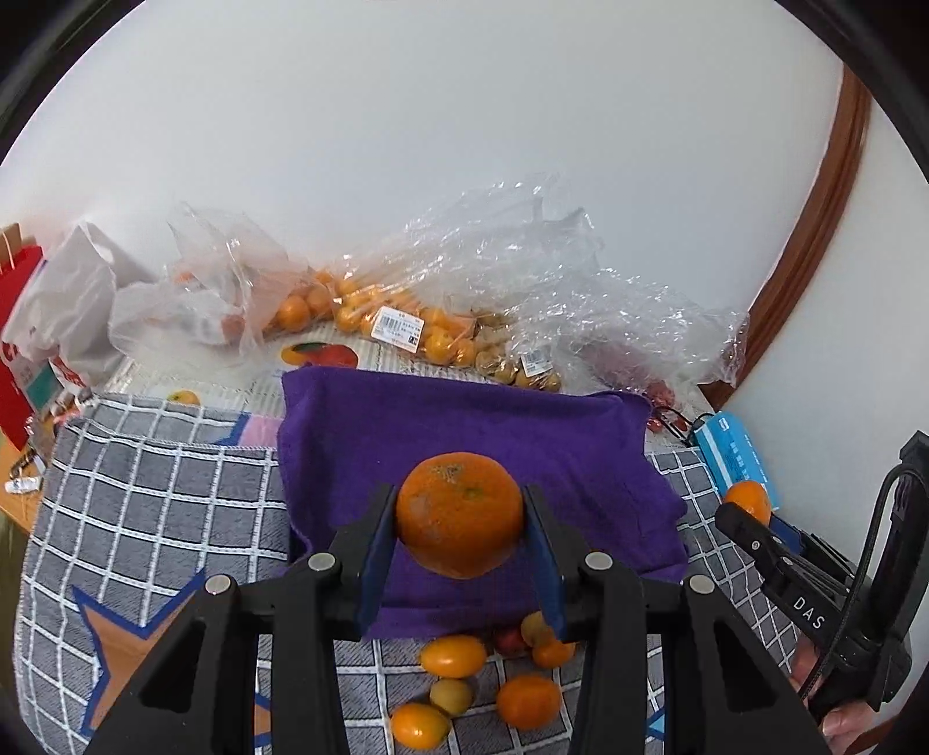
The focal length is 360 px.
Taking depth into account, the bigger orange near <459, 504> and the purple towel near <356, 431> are 22 centimetres apart.
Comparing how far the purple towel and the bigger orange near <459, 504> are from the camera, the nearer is the bigger orange.
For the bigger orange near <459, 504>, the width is 4 centimetres.
